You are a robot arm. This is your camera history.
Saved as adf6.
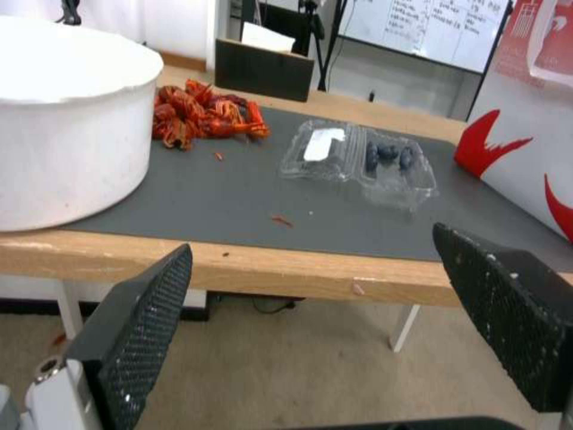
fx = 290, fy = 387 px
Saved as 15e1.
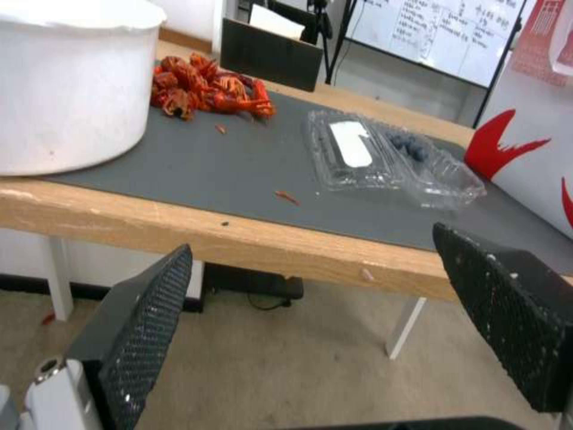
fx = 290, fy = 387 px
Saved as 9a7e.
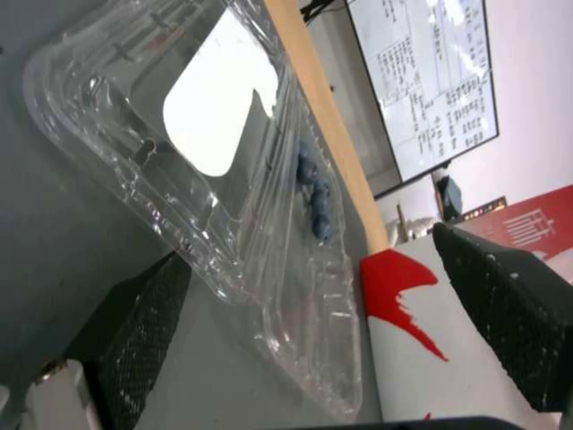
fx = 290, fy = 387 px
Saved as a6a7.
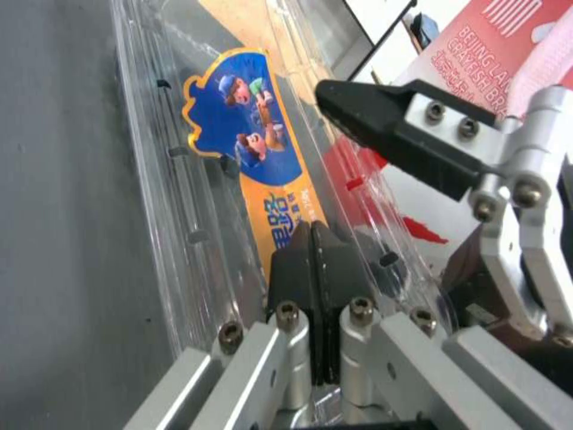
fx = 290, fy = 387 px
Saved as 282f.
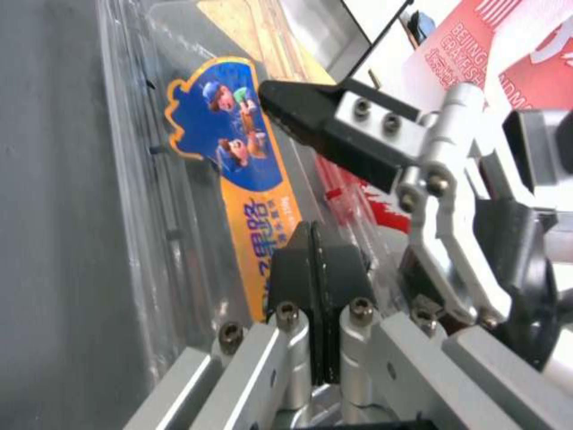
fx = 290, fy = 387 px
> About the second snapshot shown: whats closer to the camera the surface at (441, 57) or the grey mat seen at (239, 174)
grey mat seen at (239, 174)
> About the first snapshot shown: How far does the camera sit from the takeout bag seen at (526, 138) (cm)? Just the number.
45.9
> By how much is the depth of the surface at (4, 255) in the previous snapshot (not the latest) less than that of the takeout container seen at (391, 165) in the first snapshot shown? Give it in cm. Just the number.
40.3
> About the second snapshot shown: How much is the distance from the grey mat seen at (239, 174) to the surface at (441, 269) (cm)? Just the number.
21.2
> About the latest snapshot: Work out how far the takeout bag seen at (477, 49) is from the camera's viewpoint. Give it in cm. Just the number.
22.1
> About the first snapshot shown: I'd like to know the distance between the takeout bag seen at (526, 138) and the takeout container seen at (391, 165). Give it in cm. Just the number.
20.8
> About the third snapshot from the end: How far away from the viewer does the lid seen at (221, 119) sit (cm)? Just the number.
19.5
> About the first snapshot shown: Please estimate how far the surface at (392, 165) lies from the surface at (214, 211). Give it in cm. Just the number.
33.2
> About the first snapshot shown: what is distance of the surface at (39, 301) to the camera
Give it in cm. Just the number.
102.7
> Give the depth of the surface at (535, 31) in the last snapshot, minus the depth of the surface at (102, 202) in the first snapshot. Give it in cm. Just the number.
-6.1
